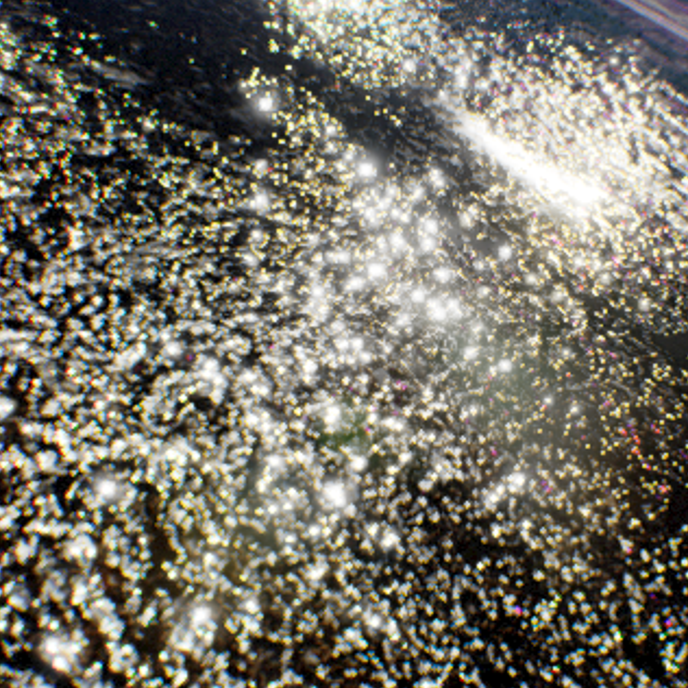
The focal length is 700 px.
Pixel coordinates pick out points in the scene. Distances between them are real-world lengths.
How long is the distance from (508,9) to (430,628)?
117 inches

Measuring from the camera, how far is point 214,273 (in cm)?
91

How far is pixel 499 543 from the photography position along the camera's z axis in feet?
2.31

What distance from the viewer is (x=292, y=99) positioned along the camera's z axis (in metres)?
1.41

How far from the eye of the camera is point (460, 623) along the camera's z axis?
2.05 feet

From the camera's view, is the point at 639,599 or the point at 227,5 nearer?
the point at 639,599

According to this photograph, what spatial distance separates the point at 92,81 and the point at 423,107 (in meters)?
0.74

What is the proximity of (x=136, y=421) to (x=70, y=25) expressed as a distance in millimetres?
961

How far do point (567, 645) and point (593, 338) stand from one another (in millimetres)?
554

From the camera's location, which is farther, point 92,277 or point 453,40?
point 453,40

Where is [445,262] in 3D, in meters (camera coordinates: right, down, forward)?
(0.17, -0.13, 1.11)

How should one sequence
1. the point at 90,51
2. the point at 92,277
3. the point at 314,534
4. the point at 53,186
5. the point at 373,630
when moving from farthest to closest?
1. the point at 90,51
2. the point at 53,186
3. the point at 92,277
4. the point at 314,534
5. the point at 373,630

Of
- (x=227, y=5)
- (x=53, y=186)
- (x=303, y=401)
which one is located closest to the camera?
(x=303, y=401)

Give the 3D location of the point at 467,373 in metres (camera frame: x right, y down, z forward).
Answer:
(0.17, 0.04, 0.90)

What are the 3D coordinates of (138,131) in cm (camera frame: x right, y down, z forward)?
(-30, -33, 112)

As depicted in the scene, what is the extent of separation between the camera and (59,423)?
0.68 m

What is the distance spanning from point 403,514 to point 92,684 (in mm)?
301

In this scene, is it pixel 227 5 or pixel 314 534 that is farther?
pixel 227 5

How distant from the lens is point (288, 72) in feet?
4.97

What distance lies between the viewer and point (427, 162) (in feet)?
4.56

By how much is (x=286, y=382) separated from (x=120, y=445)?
0.62ft

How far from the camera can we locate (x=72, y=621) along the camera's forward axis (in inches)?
21.6

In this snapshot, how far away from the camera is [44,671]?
520 millimetres
